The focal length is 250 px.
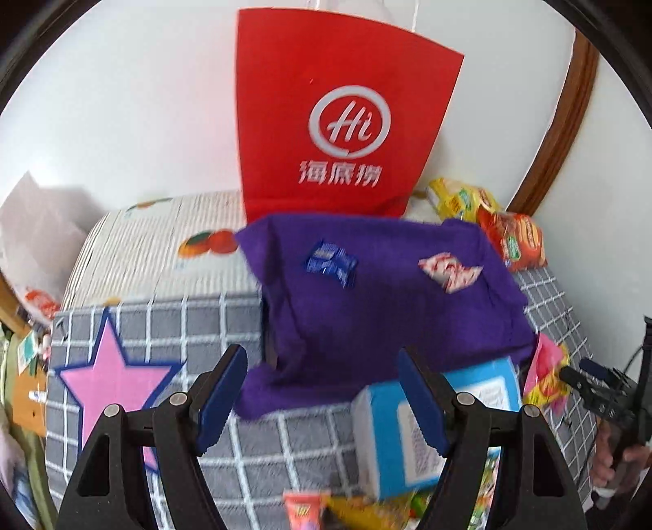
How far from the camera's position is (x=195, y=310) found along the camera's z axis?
0.771ft

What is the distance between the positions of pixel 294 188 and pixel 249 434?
0.258m

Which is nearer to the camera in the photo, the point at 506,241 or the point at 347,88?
the point at 347,88

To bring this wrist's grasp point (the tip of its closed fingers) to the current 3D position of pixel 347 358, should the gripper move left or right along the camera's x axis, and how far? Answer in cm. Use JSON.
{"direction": "right", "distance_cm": 2.5}

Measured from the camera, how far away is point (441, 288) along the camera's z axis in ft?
0.966

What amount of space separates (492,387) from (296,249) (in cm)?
25.1

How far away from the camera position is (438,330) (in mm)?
258

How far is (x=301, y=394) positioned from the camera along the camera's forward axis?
175 millimetres

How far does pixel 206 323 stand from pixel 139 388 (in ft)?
0.331

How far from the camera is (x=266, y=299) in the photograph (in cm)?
22.3

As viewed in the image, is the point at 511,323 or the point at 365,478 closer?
the point at 365,478

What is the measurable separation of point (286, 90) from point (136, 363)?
296 mm

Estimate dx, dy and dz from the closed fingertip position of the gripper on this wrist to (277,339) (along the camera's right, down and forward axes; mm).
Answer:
(-37, 14, 80)

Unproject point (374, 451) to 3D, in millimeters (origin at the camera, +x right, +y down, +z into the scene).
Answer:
(35, 113, 137)

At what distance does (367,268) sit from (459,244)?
15.9 cm

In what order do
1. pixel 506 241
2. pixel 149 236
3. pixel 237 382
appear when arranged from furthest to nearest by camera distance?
pixel 506 241, pixel 149 236, pixel 237 382

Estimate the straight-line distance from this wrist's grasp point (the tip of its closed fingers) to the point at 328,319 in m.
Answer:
0.119

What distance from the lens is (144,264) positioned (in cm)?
26.2

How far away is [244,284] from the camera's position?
0.266 metres

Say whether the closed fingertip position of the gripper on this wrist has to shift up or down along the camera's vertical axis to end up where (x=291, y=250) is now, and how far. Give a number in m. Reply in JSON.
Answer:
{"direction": "up", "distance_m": 0.073}

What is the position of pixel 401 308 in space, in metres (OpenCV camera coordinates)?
(0.089, 0.029, 0.270)

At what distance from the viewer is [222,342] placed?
22.2cm

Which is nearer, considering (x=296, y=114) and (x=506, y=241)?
(x=296, y=114)

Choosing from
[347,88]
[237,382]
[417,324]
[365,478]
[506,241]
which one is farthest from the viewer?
[506,241]

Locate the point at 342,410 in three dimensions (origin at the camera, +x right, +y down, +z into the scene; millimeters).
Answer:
(18, 113, 201)

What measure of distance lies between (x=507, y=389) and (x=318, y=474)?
18.2 cm

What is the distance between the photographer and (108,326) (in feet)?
0.657
